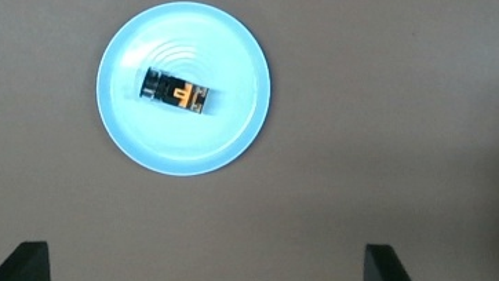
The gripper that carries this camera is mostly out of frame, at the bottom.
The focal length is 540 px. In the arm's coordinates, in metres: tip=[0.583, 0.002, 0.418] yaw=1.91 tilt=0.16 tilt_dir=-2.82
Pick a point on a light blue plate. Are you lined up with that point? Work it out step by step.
Light blue plate: pixel (195, 42)
Going straight down, the gripper lands at: (230, 156)
Gap right in the picture ≈ -0.038 m
Gap up in the picture ≈ 0.125 m
Picture right, in the arm's axes = (cos(yaw), sin(yaw)) = (cos(1.91), sin(1.91)) = (-0.333, 0.943)
Picture up, in the arm's axes = (-sin(yaw), cos(yaw)) = (-0.943, -0.333)
Move = gap right × picture right + gap up × picture up = -0.038 × (-0.333, 0.943) + 0.125 × (-0.943, -0.333) = (-0.105, -0.077) m
Target = tip + move = (0.583, 0.002) + (-0.105, -0.077) = (0.478, -0.075) m
Length of the move = √((-0.105)² + (-0.077)²) = 0.130 m
Lined up (within 0.02 m)? 0.130 ≥ 0.02, so no
